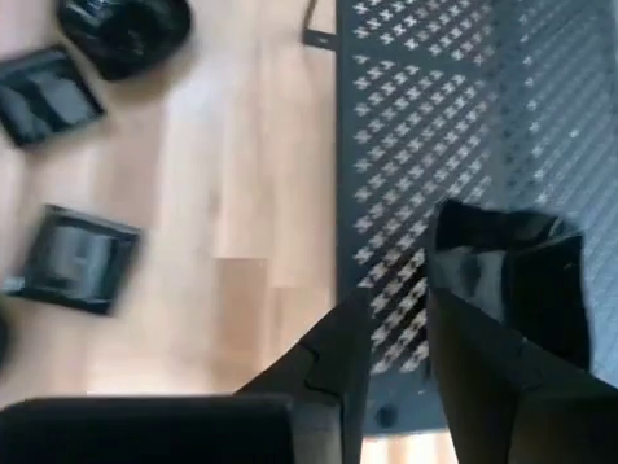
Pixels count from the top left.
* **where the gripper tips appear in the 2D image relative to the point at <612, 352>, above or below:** Above
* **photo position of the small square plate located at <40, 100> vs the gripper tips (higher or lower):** Higher
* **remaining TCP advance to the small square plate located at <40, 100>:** 20.9 centimeters
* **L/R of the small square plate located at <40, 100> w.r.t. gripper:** Left
